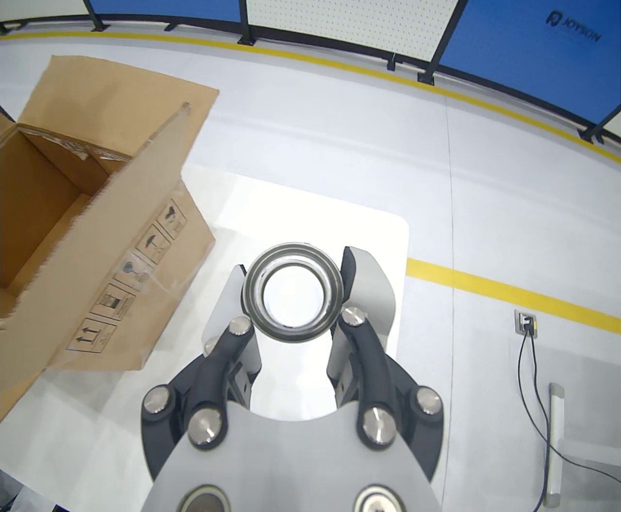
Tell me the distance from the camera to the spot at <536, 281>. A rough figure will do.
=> 1.05 m
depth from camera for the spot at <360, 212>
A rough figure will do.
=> 0.46 m
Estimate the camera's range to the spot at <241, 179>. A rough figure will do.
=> 0.47 m
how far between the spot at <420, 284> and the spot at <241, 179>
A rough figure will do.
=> 0.88 m
